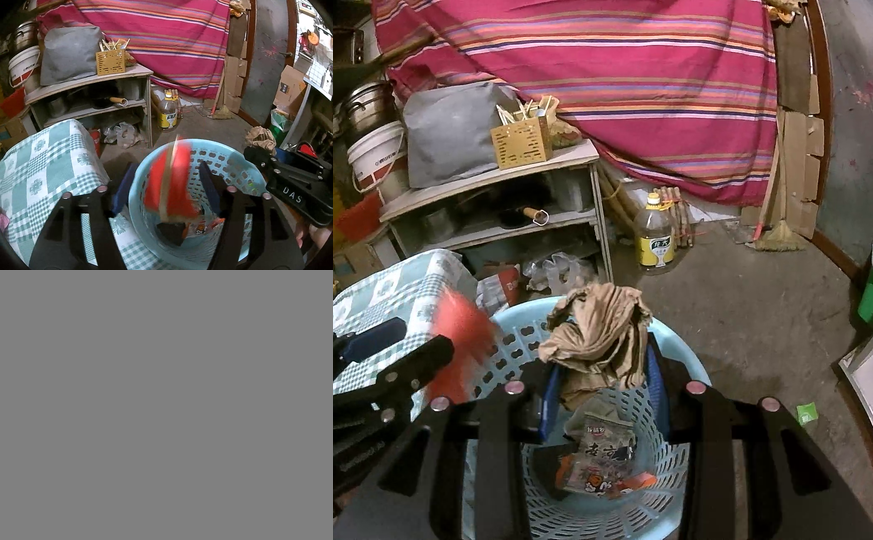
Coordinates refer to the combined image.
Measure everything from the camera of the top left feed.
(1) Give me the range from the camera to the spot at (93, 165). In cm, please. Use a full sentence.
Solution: From the lens, the spot at (93, 165) is about 23 cm away.
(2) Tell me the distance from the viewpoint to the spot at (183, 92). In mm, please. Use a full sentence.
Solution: Looking through the camera, the spot at (183, 92) is about 1249 mm away.
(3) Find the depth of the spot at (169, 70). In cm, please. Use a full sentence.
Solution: The z-distance from the camera to the spot at (169, 70) is 101 cm.
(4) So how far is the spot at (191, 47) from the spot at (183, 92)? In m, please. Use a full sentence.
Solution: The distance of the spot at (191, 47) from the spot at (183, 92) is about 0.47 m.
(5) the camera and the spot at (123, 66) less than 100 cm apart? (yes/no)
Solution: Yes.
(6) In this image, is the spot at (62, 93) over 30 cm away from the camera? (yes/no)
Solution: Yes.
